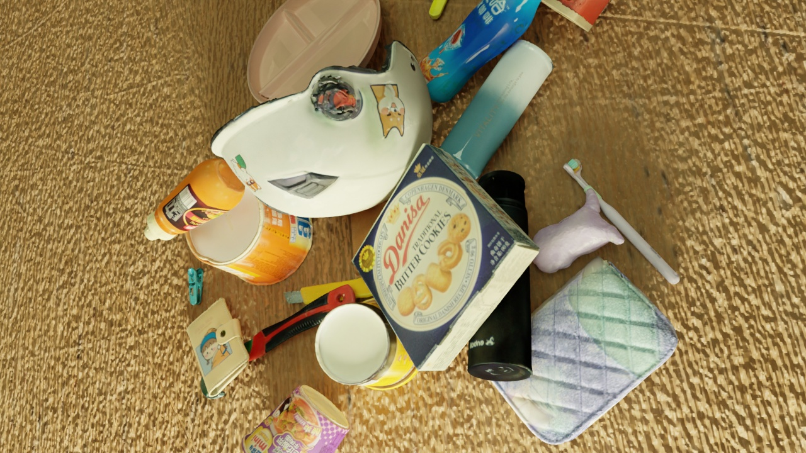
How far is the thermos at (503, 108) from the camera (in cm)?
72.6
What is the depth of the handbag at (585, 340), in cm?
65.3
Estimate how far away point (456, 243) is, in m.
0.62
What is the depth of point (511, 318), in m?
0.64
